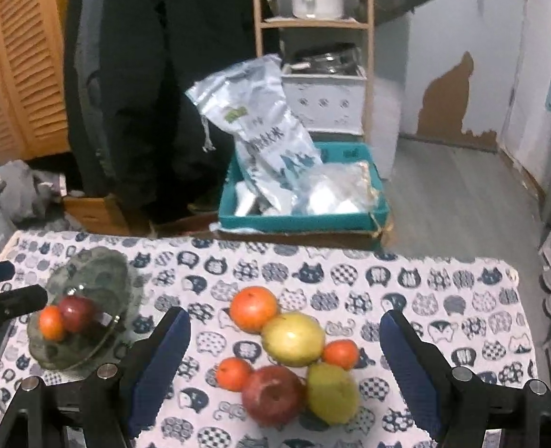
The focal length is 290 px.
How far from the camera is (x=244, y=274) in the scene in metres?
0.459

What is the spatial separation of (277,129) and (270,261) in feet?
1.151

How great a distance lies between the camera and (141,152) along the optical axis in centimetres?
64.3

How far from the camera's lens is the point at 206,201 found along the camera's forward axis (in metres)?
1.002

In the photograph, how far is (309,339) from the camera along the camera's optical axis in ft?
1.080

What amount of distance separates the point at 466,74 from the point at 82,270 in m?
1.825

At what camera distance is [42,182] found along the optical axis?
850 millimetres

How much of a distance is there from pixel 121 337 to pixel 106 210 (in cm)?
71.7

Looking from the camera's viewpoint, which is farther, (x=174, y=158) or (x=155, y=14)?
(x=174, y=158)

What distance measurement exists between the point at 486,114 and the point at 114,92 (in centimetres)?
179.7

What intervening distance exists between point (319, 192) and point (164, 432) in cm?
52.3

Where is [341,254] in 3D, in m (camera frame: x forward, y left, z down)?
(0.454, -0.104, 0.048)

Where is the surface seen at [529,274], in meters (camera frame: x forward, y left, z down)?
(0.799, -0.966, 0.179)

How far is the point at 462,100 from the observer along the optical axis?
51.35 inches

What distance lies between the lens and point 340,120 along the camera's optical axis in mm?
747

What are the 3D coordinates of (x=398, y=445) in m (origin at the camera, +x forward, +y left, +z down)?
(0.252, -0.145, 0.262)

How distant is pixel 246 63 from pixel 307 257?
0.425 metres

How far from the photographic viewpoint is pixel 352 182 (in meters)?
0.596

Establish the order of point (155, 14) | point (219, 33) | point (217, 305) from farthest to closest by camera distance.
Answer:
point (219, 33), point (155, 14), point (217, 305)

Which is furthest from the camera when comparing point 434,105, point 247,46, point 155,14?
point 434,105

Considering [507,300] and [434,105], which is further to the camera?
[434,105]

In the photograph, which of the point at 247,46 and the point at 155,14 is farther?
the point at 247,46

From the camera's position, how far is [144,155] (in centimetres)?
65.4
